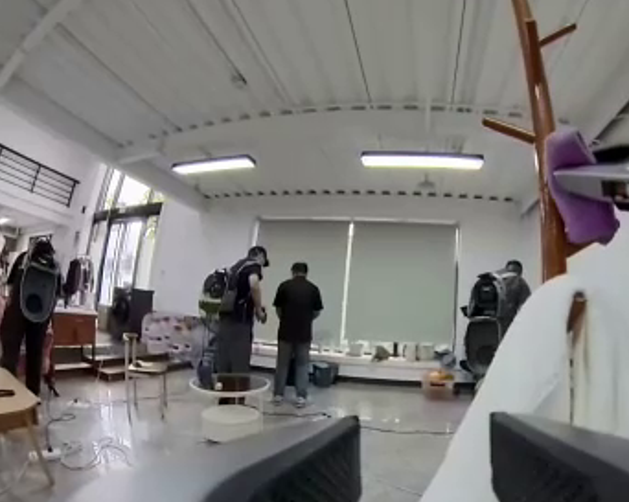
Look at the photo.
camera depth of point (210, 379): 195 cm
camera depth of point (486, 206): 357 cm
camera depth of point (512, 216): 339 cm
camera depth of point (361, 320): 397 cm
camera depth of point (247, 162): 306 cm
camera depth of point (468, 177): 310 cm
